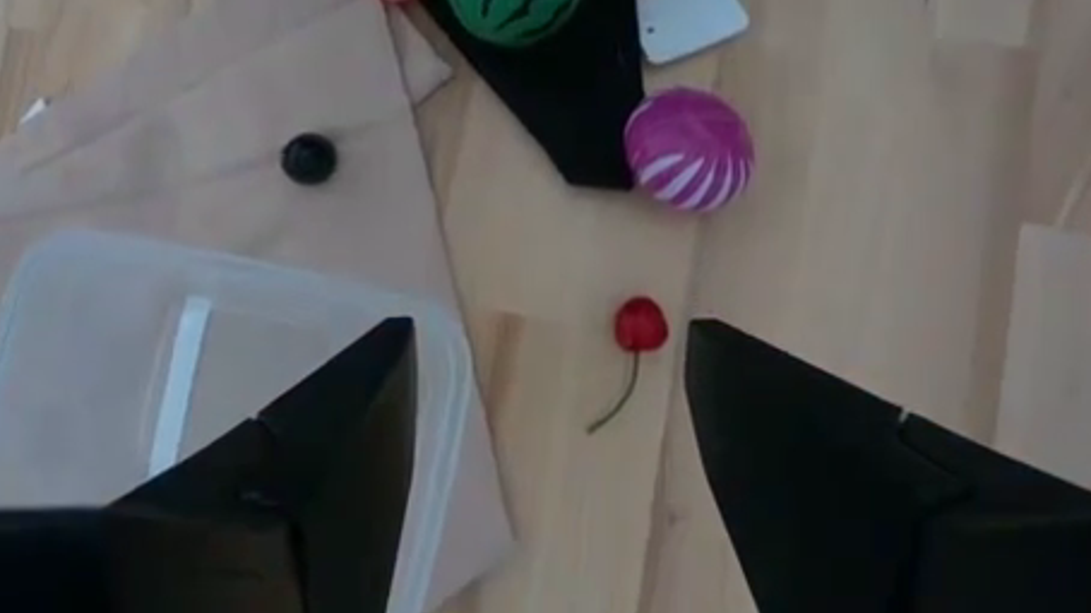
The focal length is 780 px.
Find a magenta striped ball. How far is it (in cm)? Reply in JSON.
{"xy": [690, 150], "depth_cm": 30.9}
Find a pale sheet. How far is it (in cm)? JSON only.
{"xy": [193, 150], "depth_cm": 36.7}
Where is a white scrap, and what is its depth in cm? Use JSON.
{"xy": [695, 18], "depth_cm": 36.0}
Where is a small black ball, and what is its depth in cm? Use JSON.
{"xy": [308, 157], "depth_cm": 34.8}
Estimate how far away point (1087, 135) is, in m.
0.346
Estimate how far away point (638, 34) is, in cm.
35.9
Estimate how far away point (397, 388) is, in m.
0.089
